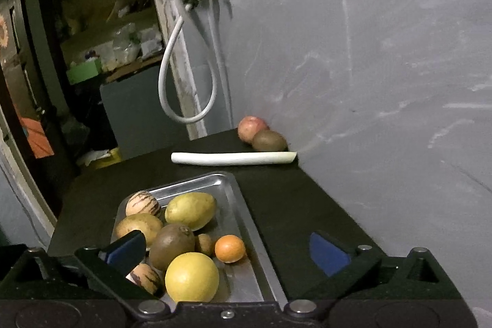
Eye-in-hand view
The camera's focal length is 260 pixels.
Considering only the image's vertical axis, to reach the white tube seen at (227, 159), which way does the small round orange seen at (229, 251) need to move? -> up
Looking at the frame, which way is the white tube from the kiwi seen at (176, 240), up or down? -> up
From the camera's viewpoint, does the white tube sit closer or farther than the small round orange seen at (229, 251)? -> farther
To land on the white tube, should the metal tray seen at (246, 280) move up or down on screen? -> up
